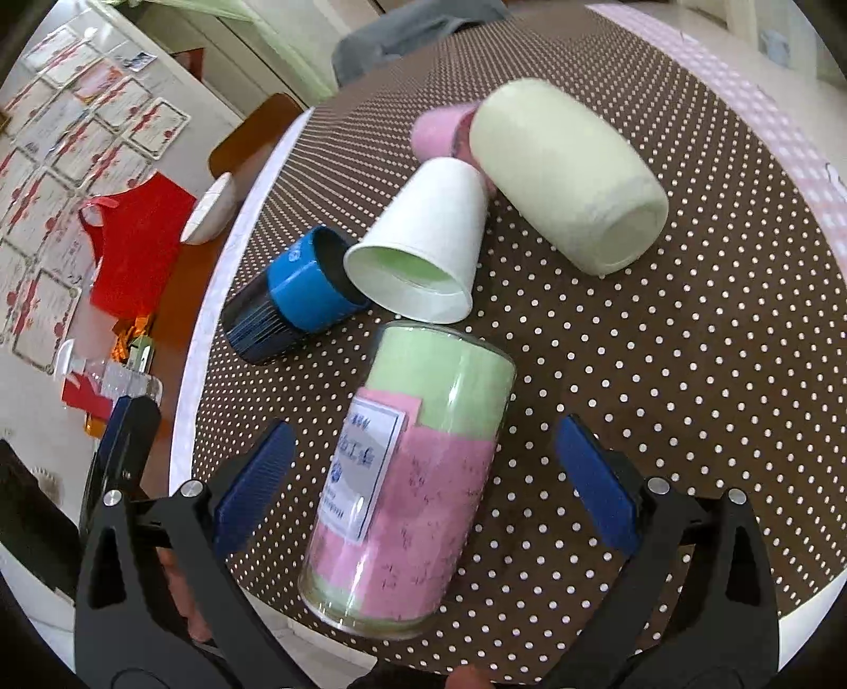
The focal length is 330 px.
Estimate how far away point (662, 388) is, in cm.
12.3
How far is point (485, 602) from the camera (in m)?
0.118
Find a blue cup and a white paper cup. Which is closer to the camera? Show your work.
Blue cup: at (304, 292), depth ≈ 19.1 cm
White paper cup: at (442, 219), depth ≈ 15.9 cm
Depths: 15.9 < 19.1
Answer: white paper cup
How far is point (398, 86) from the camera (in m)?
0.401
